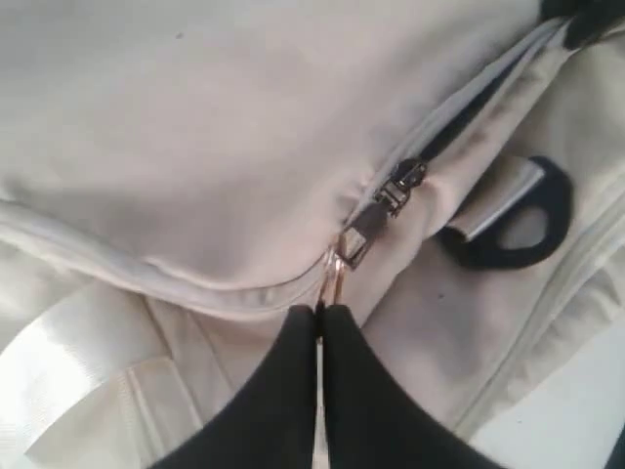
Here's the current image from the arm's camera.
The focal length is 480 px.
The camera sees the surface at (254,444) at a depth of 0.064 meters.
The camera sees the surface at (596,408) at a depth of 0.278 meters.
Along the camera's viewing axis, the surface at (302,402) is 0.077 meters out.
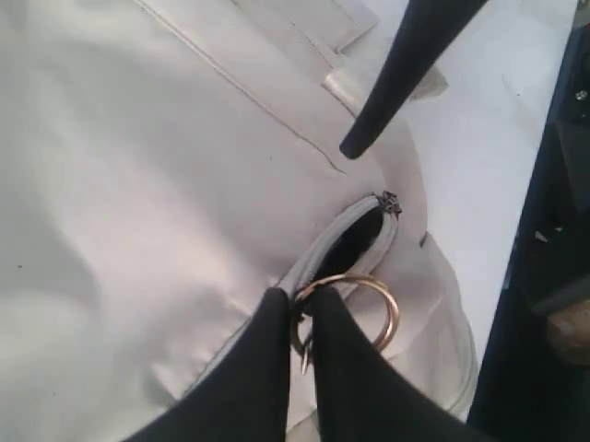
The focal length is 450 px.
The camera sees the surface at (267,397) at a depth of 0.071 meters.
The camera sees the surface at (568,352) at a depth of 0.392 meters.
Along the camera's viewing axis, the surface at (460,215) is 0.368 meters out.
